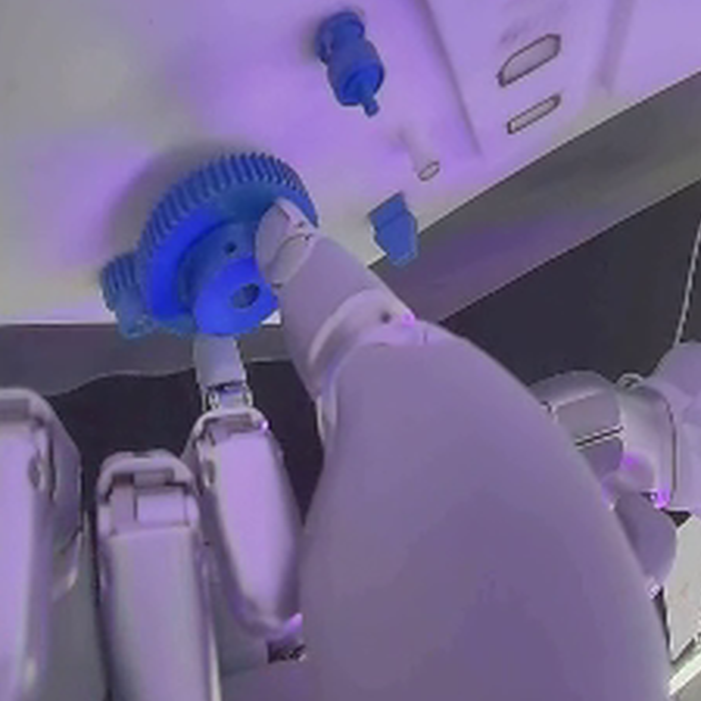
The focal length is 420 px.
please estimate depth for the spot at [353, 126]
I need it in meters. 0.139 m
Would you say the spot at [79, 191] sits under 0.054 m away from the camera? Nope
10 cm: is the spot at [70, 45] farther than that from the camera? Nope
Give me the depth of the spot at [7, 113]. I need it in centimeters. 6.8 cm
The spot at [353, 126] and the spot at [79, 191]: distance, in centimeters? 8.9 cm
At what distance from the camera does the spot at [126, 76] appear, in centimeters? 8.0 cm
